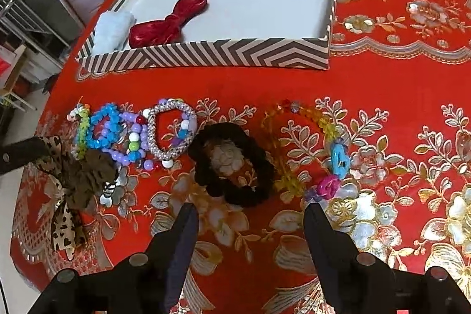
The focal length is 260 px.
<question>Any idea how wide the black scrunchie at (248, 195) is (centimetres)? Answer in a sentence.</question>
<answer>To grasp the black scrunchie at (248, 195), the gripper must open about 4.9 centimetres.</answer>
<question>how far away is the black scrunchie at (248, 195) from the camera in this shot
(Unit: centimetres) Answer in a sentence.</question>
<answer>In this image, the depth of the black scrunchie at (248, 195) is roughly 17.3 centimetres.</answer>
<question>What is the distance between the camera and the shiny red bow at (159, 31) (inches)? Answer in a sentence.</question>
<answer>The shiny red bow at (159, 31) lies at roughly 10.1 inches from the camera.</answer>
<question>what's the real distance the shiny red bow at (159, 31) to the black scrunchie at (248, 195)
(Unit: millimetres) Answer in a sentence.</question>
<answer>Between the shiny red bow at (159, 31) and the black scrunchie at (248, 195), the distance is 206 millimetres.</answer>
